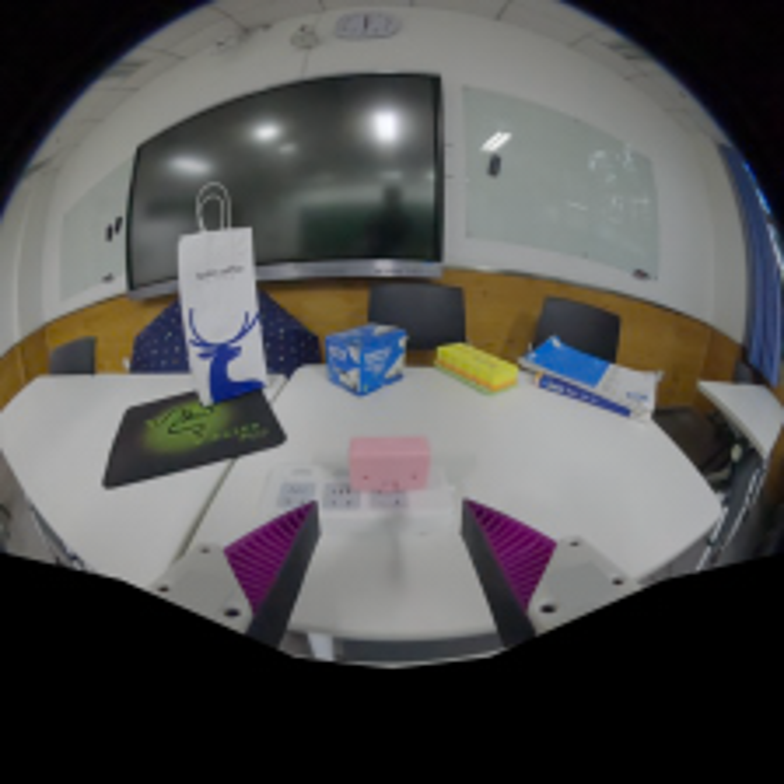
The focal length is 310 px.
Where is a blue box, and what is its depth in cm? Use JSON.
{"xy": [362, 362], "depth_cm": 48.0}
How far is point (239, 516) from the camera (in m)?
0.266
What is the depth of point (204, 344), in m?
0.419
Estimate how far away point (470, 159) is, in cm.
116.1
